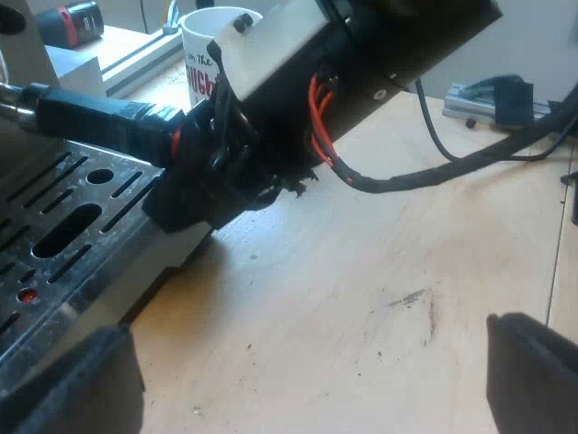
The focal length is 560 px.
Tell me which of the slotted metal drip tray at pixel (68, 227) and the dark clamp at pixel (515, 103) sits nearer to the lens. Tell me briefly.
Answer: Looks like the slotted metal drip tray.
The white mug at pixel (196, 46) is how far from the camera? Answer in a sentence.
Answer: It's 525mm away.
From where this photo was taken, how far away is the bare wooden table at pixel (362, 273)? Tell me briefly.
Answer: Looks like 418mm.
